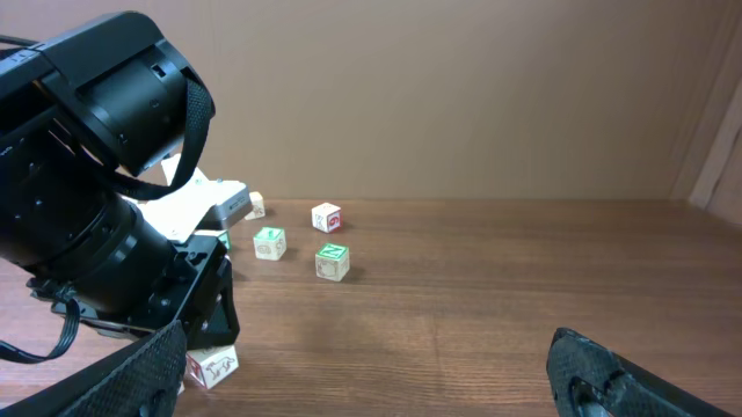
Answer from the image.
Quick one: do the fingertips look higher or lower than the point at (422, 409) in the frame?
higher
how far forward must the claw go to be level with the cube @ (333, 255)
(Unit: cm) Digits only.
29
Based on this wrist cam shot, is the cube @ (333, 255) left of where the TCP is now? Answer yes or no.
yes
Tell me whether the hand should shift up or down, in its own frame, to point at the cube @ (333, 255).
down
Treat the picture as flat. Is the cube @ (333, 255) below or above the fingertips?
above
